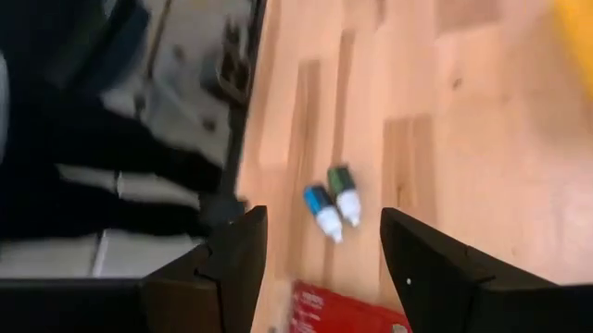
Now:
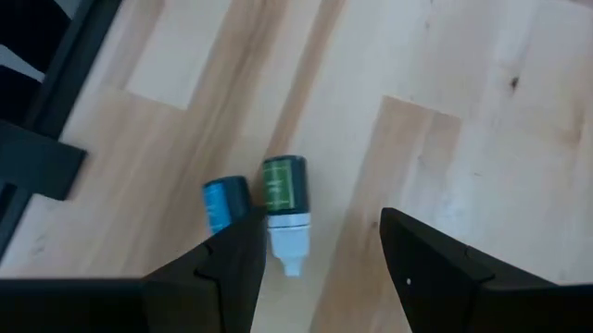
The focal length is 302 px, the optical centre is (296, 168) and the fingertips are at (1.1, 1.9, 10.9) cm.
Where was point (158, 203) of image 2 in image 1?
[286, 210]
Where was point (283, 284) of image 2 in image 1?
[352, 232]
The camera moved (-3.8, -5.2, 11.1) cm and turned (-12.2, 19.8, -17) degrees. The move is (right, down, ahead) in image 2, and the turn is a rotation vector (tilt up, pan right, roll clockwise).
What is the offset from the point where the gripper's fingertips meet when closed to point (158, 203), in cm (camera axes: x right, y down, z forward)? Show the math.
Match in image 1: (286, 210)
Lens distortion: small
With the camera's turn undone = (286, 210) rotated by (12.2, -19.8, 17) degrees = (174, 125)
Disparity in y = 125 - 203 = -78 px
Pixels from centre = 125 - 168 = -43 px
Depth = (focal length * move down - pixels from centre * move ahead) / disparity = (302 * (-5.2) - (-43) * 11.1) / (-78) = (-1570.4 - (-477.3)) / (-78) = -1093.1 / (-78) = 14.0 cm
Right of the camera = (x - centre x) * depth / focal length = (158 - 296) * 14.0 / 302 = -6.4 cm
Down from the camera = (y - centre y) * depth / focal length = (203 - 168) * 14.0 / 302 = 1.6 cm
From the fingertips = (right, down, depth) - fingertips = (-6.4, 1.6, 14.0) - (1.1, 1.9, 10.9) = (-7.5, -0.3, 3.1) cm
Between the fingers? no
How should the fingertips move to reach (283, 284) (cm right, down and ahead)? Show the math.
Match in image 1: (352, 232)
Lens distortion: small
With the camera's turn undone = (352, 232) rotated by (12.2, -19.8, 17) degrees = (236, 165)
Disparity in y = 165 - 284 = -119 px
Pixels from centre = 165 - 168 = -3 px
Depth = (focal length * move down - pixels from centre * move ahead) / disparity = (302 * (-5.2) - (-3) * 11.1) / (-119) = (-1570.4 - (-33.3)) / (-119) = -1537.1 / (-119) = 12.9 cm
Right of the camera = (x - centre x) * depth / focal length = (283 - 296) * 12.9 / 302 = -0.6 cm
Down from the camera = (y - centre y) * depth / focal length = (284 - 168) * 12.9 / 302 = 5.0 cm
From the fingertips = (right, down, depth) - fingertips = (-0.6, 5.0, 12.9) - (1.1, 1.9, 10.9) = (-1.7, 3.1, 2.0) cm
Between the fingers? no
